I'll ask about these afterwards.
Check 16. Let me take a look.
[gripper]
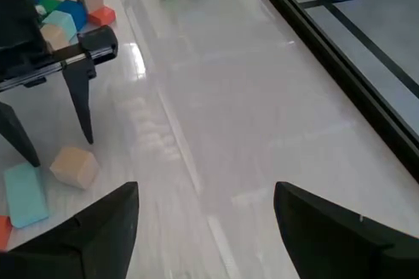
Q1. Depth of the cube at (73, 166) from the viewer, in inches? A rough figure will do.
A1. 10

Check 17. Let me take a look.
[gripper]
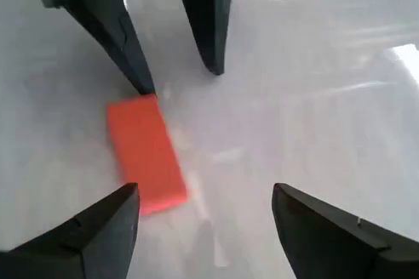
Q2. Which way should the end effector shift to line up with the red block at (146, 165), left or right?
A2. left

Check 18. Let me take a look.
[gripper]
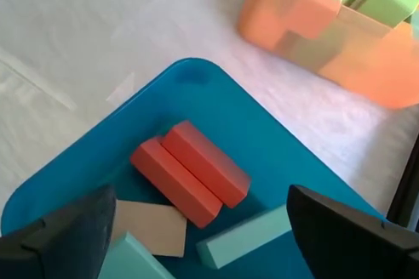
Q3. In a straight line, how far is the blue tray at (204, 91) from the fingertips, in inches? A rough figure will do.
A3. 3

